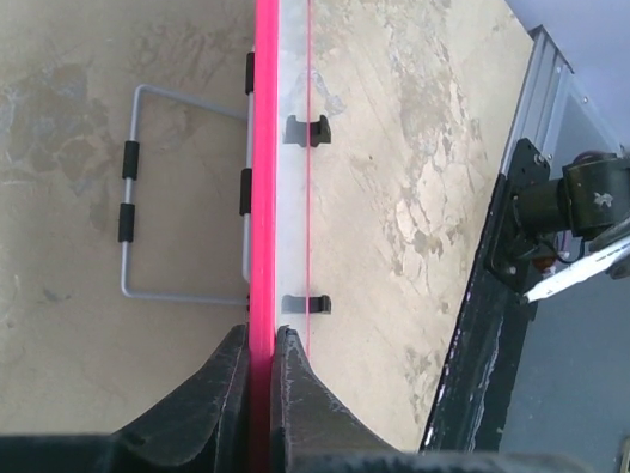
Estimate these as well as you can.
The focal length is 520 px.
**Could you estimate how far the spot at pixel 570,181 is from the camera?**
0.563 m

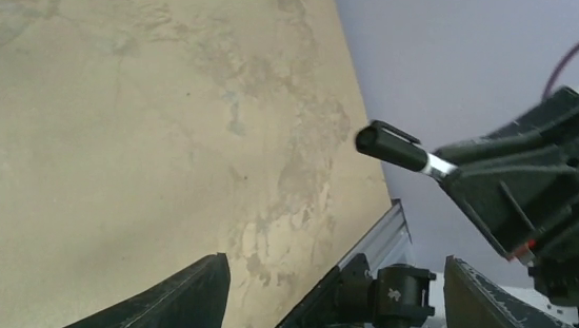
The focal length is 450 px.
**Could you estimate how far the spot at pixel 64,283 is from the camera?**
0.388 m

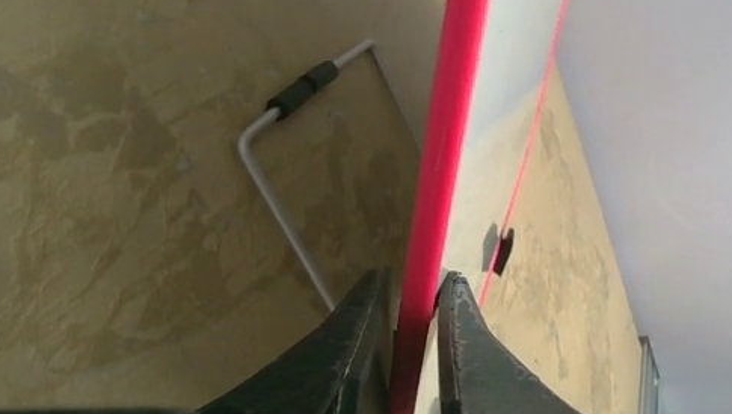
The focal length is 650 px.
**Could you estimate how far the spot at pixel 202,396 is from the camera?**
0.232 m

